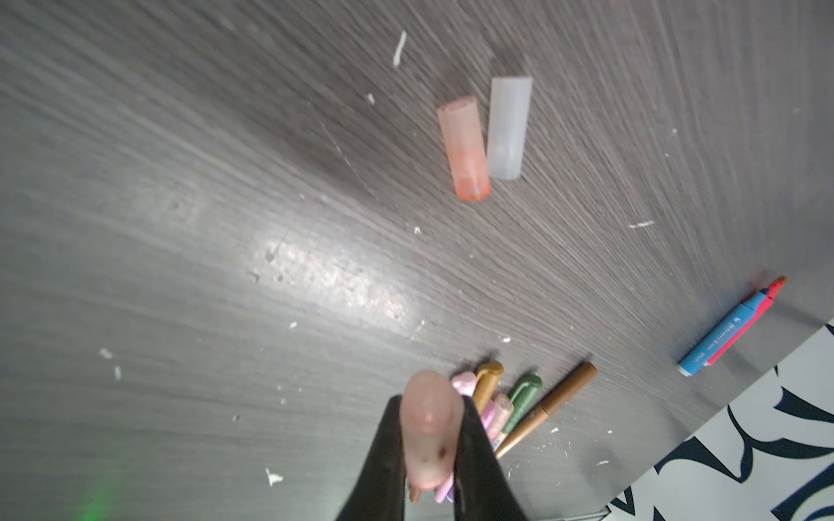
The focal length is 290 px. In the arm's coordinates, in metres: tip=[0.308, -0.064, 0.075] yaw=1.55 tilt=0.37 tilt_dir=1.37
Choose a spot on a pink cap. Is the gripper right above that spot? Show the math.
Pink cap: pixel (426, 433)
Spot straight below the gripper: (425, 415)
Error right in the picture ≈ -0.005 m
Error up in the picture ≈ 0.016 m, after correcting for the viewing angle (in raw pixels, the point is below the landing spot)
Picture right, in the arm's axes = (cos(yaw), sin(yaw)) = (cos(1.55), sin(1.55)) = (0.021, 1.000)
Picture up, in the arm's axes = (-sin(yaw), cos(yaw)) = (-1.000, 0.021)
Move = error right × picture right + error up × picture up = -0.005 × (0.021, 1.000) + 0.016 × (-1.000, 0.021) = (-0.016, -0.005) m
Goal = tip + move = (0.308, -0.064) + (-0.016, -0.005) = (0.292, -0.069) m
Length of the move = √((-0.016)² + (-0.005)²) = 0.017 m
Lined up (within 0.02 m)? 0.017 < 0.02, so yes
